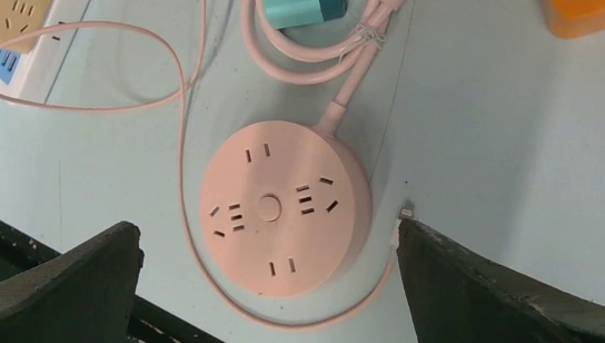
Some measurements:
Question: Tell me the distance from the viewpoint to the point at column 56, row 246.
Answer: It's 0.385 meters away.

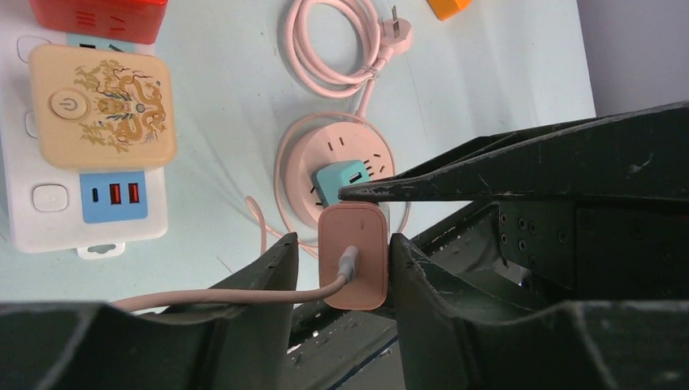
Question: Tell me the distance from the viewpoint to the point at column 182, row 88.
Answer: It's 0.264 meters away.

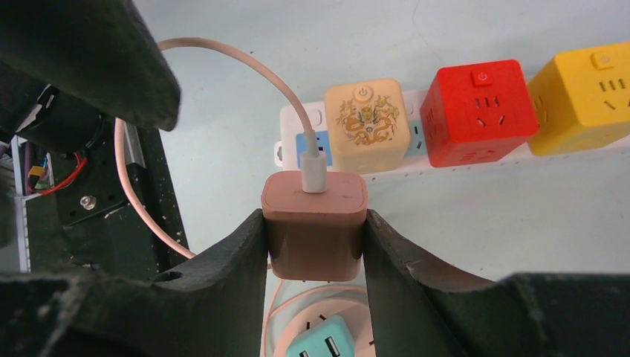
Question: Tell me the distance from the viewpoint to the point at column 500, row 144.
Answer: It's 0.225 meters away.

